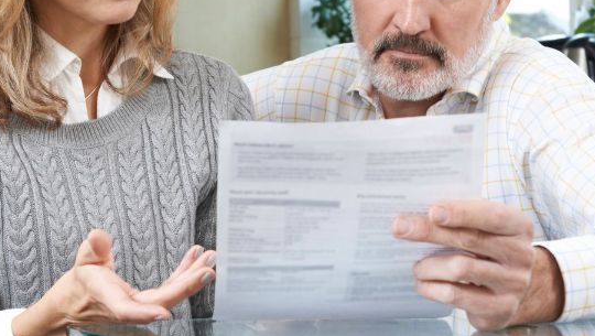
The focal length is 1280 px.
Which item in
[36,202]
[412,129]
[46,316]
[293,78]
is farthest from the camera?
[293,78]

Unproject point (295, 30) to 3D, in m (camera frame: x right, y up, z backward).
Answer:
(-0.01, 0.50, -4.65)

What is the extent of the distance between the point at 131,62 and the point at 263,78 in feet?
1.35

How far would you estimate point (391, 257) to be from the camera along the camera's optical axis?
1065 millimetres

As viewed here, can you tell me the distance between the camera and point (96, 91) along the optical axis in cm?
156

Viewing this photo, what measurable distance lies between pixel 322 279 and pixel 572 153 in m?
0.62

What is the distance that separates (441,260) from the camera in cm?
108

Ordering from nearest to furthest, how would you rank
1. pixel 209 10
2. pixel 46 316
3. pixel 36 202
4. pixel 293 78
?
1. pixel 46 316
2. pixel 36 202
3. pixel 293 78
4. pixel 209 10

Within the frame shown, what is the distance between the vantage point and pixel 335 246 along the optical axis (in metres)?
1.04

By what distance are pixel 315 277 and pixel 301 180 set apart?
0.10 metres

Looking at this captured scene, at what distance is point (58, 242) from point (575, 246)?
55cm

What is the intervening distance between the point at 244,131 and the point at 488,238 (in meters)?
0.23

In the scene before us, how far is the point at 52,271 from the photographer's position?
1405mm

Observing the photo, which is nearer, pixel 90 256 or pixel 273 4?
pixel 90 256

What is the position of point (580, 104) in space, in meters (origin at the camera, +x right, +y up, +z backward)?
(0.35, 0.08, -1.64)

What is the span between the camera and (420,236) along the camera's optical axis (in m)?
1.02

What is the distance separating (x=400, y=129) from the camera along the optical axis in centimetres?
99

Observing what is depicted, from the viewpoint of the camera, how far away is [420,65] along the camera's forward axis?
5.62ft

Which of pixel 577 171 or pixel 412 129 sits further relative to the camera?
pixel 577 171

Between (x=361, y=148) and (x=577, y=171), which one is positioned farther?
(x=577, y=171)

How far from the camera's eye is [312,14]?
463cm

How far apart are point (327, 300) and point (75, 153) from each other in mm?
472

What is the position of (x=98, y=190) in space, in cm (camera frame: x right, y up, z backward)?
(-23, -3, -145)
